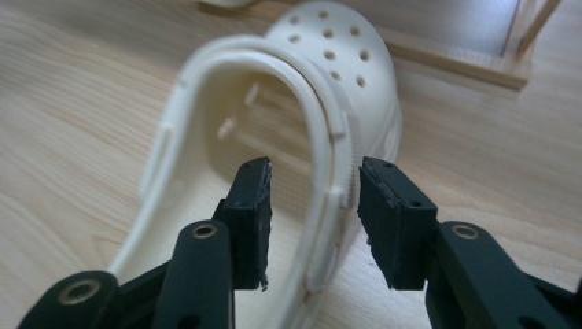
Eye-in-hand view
Which sits closer to the camera, point column 358, row 272 or the cream clog @ column 295, row 137, in this frame?
a. the cream clog @ column 295, row 137
b. point column 358, row 272
b.

Which sits closer to the camera, point column 448, row 144 or point column 168, row 32, in this frame?
a. point column 448, row 144
b. point column 168, row 32
a.

Which sits closer to the camera, point column 537, row 155 or the tabletop @ column 83, row 103, in this frame?
a. the tabletop @ column 83, row 103
b. point column 537, row 155
b.

Say the depth of point column 442, row 87.
a. 9.3 inches
b. 4.5 inches
c. 40.0 inches
d. 19.3 inches
a.

What's the camera depth reading for point column 527, row 71?
a. 8.9 inches
b. 16.9 inches
c. 4.7 inches
a.

Estimate the camera's range to point column 59, row 196.
a. 17.0 inches
b. 8.2 inches
b.

